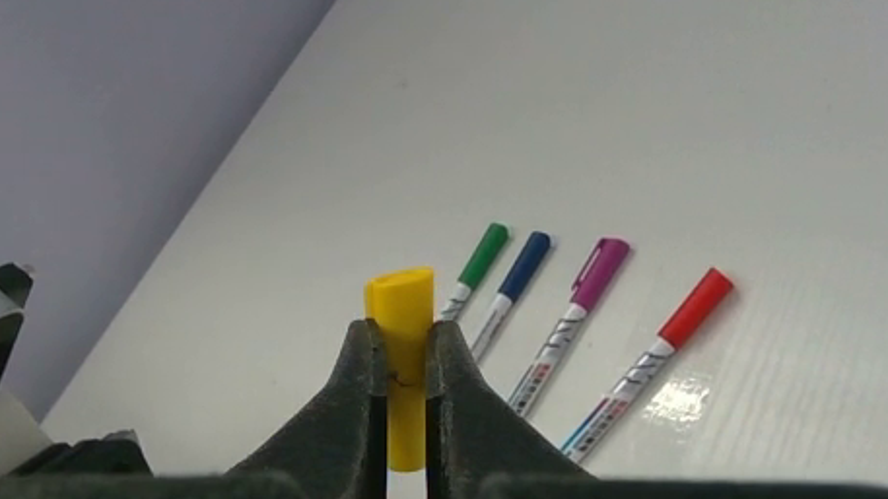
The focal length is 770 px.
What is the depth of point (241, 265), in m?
0.642
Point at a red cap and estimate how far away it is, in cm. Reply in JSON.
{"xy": [716, 286], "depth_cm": 33.5}
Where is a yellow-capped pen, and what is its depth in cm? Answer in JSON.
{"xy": [399, 296], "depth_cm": 13.8}
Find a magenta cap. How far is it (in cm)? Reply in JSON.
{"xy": [607, 257], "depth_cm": 38.4}
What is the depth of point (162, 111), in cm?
78.4
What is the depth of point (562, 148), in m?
0.469
